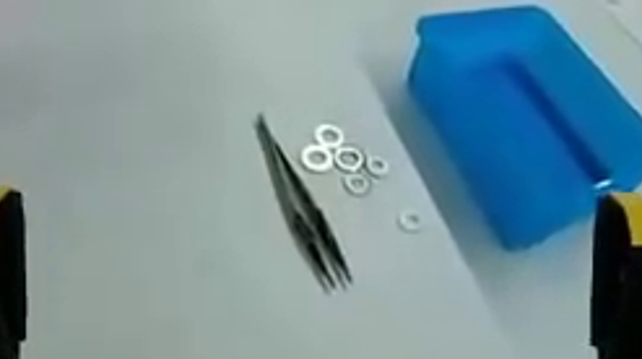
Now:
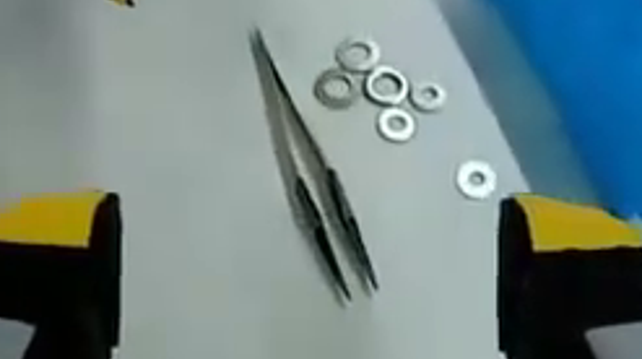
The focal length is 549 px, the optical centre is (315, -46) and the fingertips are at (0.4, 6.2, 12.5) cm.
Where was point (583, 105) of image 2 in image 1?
[483, 175]
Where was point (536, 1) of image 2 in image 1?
[454, 105]
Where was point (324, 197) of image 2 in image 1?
[315, 226]
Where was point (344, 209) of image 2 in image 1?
[328, 235]
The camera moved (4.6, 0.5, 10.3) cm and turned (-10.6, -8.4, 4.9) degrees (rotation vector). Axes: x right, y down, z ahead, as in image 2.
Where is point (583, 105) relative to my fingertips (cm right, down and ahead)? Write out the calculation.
In image 1: (483, 175)
Lens distortion: too large to triangulate
Depth by eye ≈ 19.1 cm
Right of the camera ≈ 10.5 cm
Down from the camera ≈ 5.9 cm
From the fingertips = (right, down, depth) − fingertips = (10.5, 5.9, 19.1) − (0.4, 6.2, 12.5) = (10.1, -0.3, 6.6) cm
Between the fingers? no
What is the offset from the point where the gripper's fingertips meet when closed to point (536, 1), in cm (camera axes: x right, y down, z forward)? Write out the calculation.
In image 1: (454, 105)
Lens distortion: too large to triangulate
Depth by eye ≈ 21.9 cm
Right of the camera ≈ 9.4 cm
Down from the camera ≈ 2.0 cm
From the fingertips = (right, down, depth) − fingertips = (9.4, 2.0, 21.9) − (0.4, 6.2, 12.5) = (9.0, -4.2, 9.4) cm
Between the fingers? no
